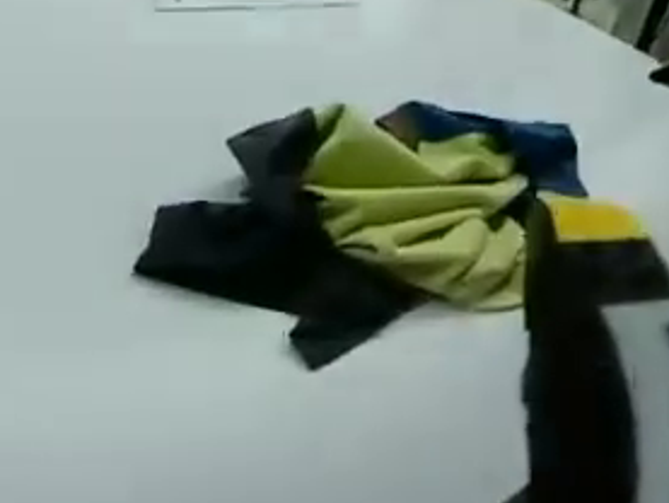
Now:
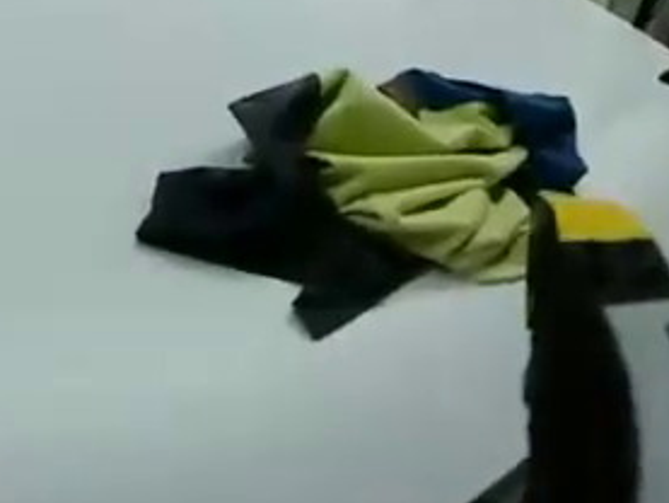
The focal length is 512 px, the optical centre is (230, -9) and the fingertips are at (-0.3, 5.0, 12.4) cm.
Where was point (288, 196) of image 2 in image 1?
[285, 229]
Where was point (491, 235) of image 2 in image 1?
[490, 265]
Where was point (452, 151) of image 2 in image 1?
[450, 182]
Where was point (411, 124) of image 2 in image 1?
[409, 156]
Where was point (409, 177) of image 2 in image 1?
[405, 209]
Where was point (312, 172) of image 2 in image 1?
[308, 206]
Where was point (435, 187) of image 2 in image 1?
[432, 218]
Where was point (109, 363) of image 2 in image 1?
[106, 391]
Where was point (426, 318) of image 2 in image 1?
[423, 347]
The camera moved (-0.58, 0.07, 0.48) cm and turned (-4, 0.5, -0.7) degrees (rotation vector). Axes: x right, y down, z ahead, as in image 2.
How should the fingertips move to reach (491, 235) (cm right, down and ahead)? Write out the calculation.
Same point in image 1: (490, 265)
Lens distortion: too large to triangulate
Depth by eye ≈ 25.0 cm
Right of the camera ≈ 15.5 cm
Down from the camera ≈ 14.5 cm
Offset = (right, down, depth) - fingertips = (15.5, 14.5, 25.0) - (-0.3, 5.0, 12.4) = (15.8, 9.5, 12.6) cm
Would the fingertips close on that exact spot? no
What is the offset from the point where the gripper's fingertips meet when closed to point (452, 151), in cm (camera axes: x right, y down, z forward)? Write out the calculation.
Same point in image 1: (450, 182)
Lens distortion: large, but it mostly cancels out here
With the camera's turn undone = (450, 182) rotated by (4, -0.5, 0.7) degrees = (438, 144)
Shift in x = 438 - 452 = -14 px
Pixels from centre = 438 - 230 = 208 px
Depth = (focal length * move right - pixels from centre * move ahead) / shift = (512 * (-0.58) - 208 * 0.48) / (-14) = (-296.96 - 99.84) / (-14) = -396.8 / (-14) = 28.3 cm
Right of the camera ≈ 13.8 cm
Down from the camera ≈ 9.8 cm
Offset = (right, down, depth) - fingertips = (13.8, 9.8, 28.3) - (-0.3, 5.0, 12.4) = (14.1, 4.8, 15.9) cm
Would the fingertips close on that exact spot? no
